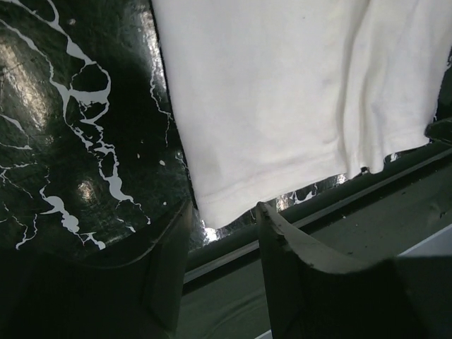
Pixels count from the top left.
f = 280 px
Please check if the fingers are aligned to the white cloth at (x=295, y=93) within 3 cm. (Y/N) N
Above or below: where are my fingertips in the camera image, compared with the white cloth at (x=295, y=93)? below
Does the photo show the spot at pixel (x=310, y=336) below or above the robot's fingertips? below
